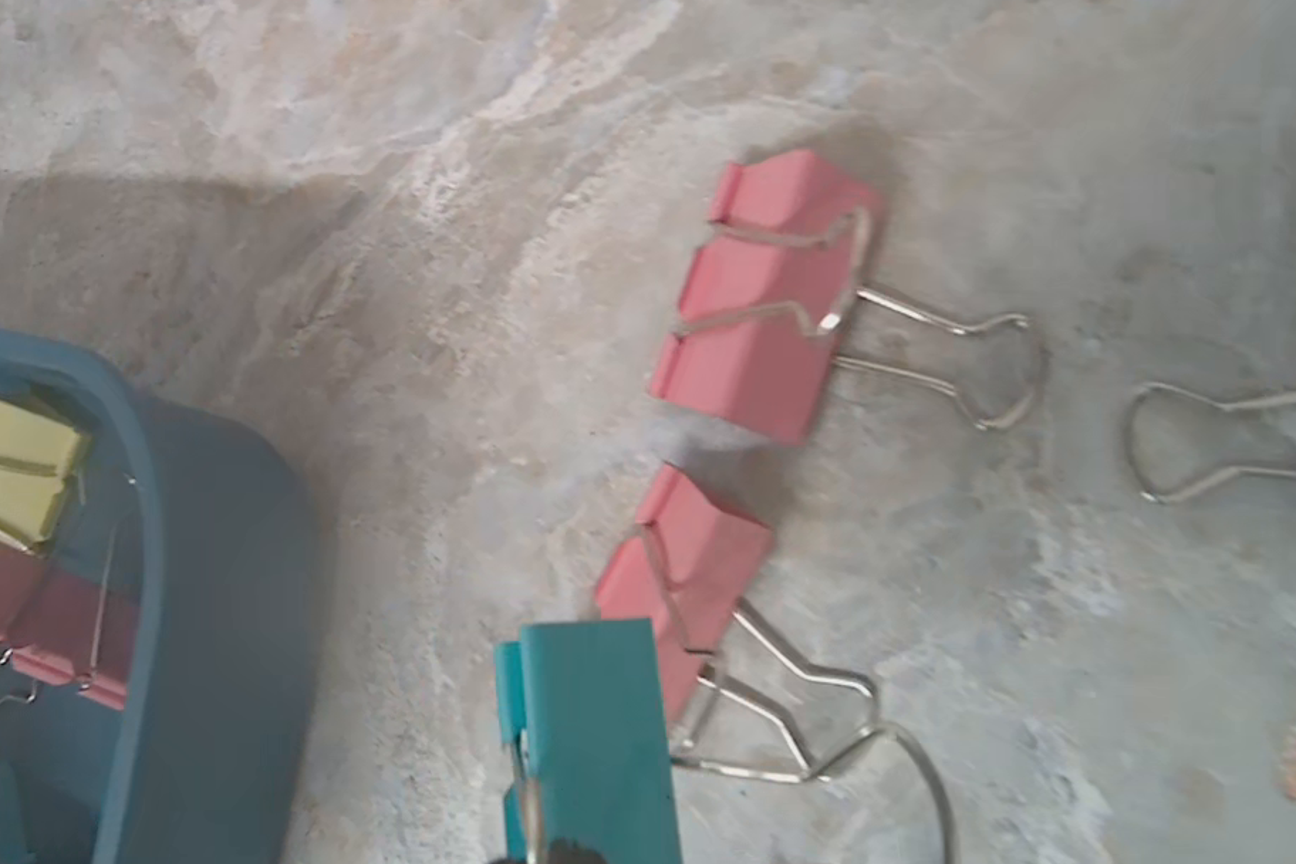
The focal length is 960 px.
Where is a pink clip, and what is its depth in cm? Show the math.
Position in the image: (678, 574)
Edges: (609, 558), (729, 624)
Apparent span = sqrt((729 - 609)^2 + (624 - 558)^2) = 137 px
Actual span: about 2.8 cm
Depth = focal length * actual span / apparent span = 960 * 2.8 / 137 = 19.6 cm
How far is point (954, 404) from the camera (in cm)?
18.4
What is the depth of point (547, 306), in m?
0.231
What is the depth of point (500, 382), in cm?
23.4
